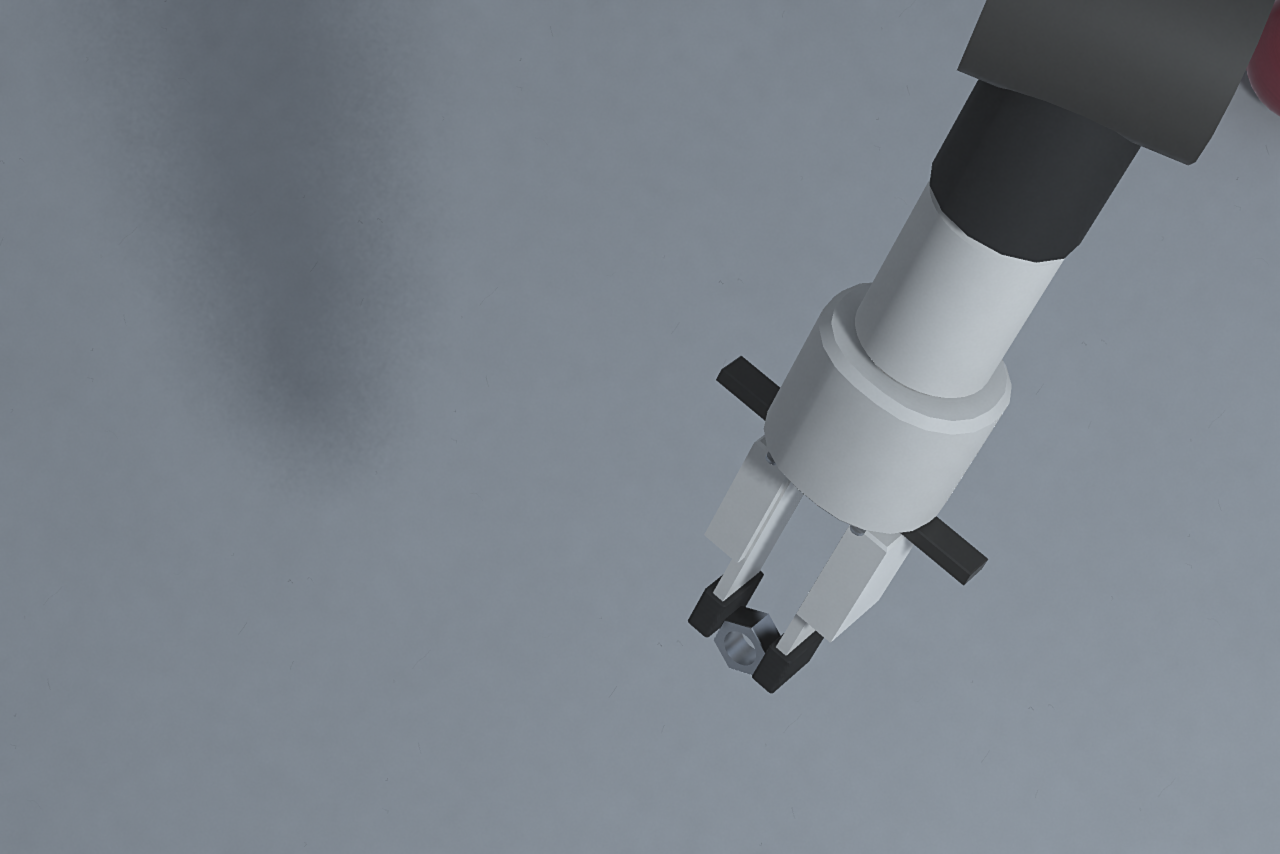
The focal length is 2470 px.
Prompt: If I drew a straight line from the nut @ [736, 644] to the surface at [1142, 8], how long would it be? Tell me briefly.
Response: About 29.7 centimetres, straight-line.

Prompt: Give me the range from the camera to the nut @ [736, 644]. Tell me briefly.
Response: 83.6 centimetres from the camera.

Prompt: Does the surface at [1170, 79] appear deeper in the image than the surface at [633, 49]? Answer yes or no.
Response: no

Prompt: Looking at this photo, is the surface at [1142, 8] or the surface at [13, 602] farther from where the picture was taken? Tell me briefly.
Response: The surface at [13, 602] sits farther back.

Prompt: Depth of the surface at [304, 425] from the viewer? Tell me briefly.
Response: 118.5 centimetres.

Prompt: I need the actual distance from the surface at [304, 425] to the surface at [13, 602], not the on-screen one. Tell me briefly.
Response: It comes to 16.0 centimetres.

Prompt: Taking depth into account, what's the distance between the surface at [1279, 102] and the surface at [1170, 79]? Tell me briefly.
Response: I'd say 57.9 centimetres.

